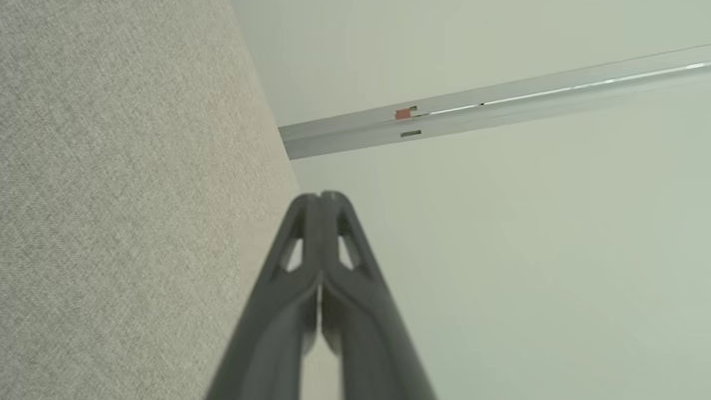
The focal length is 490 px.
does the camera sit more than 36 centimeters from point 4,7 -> no
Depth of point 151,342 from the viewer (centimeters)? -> 23.5 centimeters
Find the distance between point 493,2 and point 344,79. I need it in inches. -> 9.6 inches
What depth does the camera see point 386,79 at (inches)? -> 30.7 inches
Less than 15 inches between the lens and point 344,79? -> no
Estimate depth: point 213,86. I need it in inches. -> 13.1 inches
